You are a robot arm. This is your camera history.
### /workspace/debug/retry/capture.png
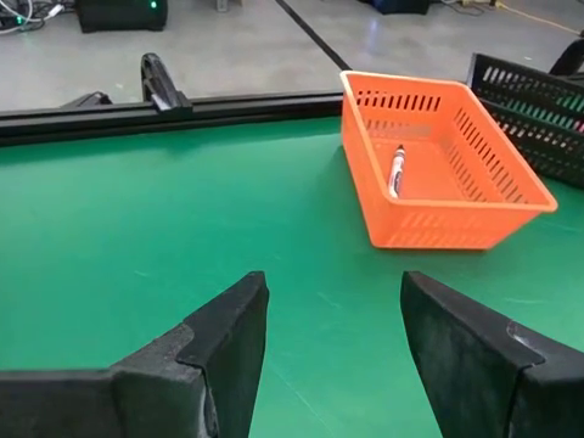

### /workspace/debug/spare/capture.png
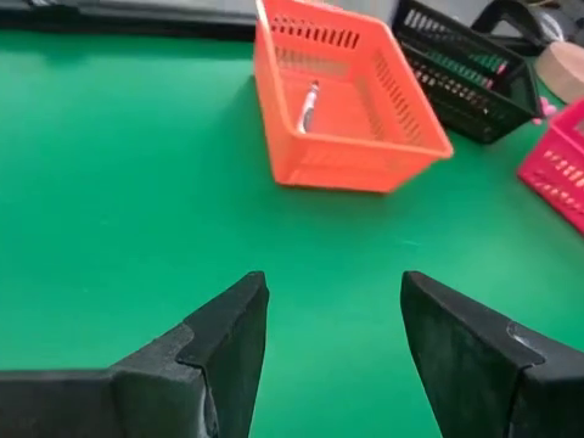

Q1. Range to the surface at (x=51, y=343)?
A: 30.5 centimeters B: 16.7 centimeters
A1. B

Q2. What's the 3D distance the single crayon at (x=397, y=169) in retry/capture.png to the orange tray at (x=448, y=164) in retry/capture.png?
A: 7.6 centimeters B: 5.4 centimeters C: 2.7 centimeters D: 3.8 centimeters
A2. B

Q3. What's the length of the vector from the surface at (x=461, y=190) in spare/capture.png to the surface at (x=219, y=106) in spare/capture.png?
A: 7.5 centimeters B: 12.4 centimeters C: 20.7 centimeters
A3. C

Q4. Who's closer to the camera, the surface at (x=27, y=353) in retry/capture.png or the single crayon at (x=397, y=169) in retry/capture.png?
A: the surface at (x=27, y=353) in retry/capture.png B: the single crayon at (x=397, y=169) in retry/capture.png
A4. A

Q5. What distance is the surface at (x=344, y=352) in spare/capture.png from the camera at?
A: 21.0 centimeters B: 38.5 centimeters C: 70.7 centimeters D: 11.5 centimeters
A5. A

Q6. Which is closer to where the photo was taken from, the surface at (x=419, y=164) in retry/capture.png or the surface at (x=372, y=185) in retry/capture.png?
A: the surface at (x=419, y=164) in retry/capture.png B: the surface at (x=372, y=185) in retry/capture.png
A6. B

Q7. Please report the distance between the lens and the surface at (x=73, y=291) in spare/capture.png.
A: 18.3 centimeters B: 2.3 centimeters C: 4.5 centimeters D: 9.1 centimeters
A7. A

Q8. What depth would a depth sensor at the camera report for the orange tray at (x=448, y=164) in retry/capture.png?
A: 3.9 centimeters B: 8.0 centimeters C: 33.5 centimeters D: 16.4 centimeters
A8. C

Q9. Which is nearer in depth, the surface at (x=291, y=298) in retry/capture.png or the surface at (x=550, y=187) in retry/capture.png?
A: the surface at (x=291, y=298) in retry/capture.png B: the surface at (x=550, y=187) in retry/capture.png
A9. A

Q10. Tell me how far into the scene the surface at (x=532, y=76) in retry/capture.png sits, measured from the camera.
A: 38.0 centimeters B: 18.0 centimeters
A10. A

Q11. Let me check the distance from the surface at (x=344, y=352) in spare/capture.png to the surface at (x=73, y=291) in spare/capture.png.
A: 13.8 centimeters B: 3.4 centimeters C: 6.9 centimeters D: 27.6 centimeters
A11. A

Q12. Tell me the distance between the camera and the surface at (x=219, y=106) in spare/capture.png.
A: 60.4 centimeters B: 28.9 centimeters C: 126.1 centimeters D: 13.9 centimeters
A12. B

